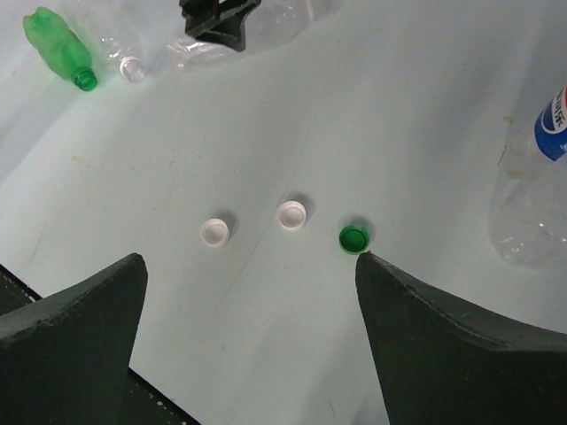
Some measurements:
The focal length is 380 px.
* **the green cap width (real) (cm):** 3.1
* **point-to-point distance the green bottle at pixel (58, 49)–the green cap at pixel (354, 238) (cm):** 47.4
* **the green cap depth value (cm):** 39.3
